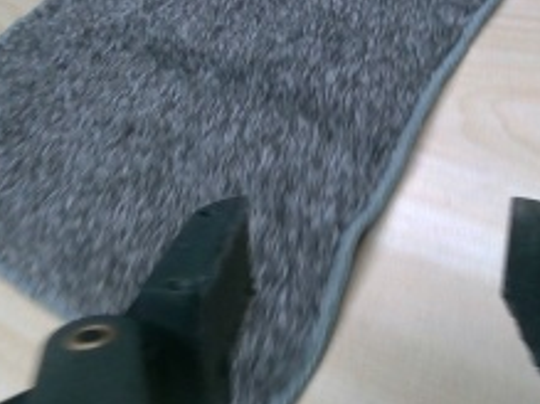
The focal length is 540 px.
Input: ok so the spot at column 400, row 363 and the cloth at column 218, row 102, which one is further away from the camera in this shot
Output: The farther one is the cloth at column 218, row 102.
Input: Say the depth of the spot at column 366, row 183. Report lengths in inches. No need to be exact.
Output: Approximately 8 in.
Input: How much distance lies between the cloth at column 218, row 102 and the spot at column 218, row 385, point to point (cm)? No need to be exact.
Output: Straight line: 18 cm.
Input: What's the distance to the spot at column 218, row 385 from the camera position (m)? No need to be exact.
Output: Maybe 0.08 m.
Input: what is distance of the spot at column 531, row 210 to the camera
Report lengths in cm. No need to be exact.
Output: About 9 cm.
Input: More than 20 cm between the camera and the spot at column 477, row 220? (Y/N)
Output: N
